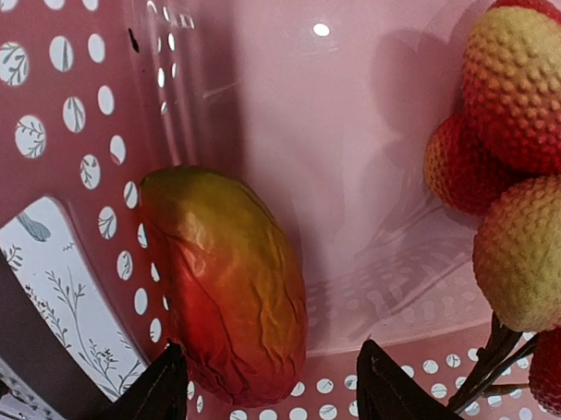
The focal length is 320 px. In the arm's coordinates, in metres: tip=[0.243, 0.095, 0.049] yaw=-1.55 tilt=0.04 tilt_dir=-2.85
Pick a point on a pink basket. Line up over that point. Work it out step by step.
Pink basket: at (305, 88)
Where the gripper would land: (270, 357)
Offset right in the picture: about 0.014 m
Offset up in the picture: about 0.075 m
Picture right, in the arm's axes = (cos(yaw), sin(yaw)) = (cos(-1.55), sin(-1.55)) = (0.021, -1.000)
Picture up, in the arm's axes = (-sin(yaw), cos(yaw)) = (1.000, 0.021)
Move = offset right * picture right + offset up * picture up = 0.014 * (0.021, -1.000) + 0.075 * (1.000, 0.021) = (0.075, -0.012) m
New position = tip + move = (0.243, 0.095) + (0.075, -0.012) = (0.318, 0.083) m
Distance to move = sqrt(0.075^2 + (-0.012)^2) = 0.076 m
Lined up before the move (within 0.02 m)? 0.076 >= 0.02, so no
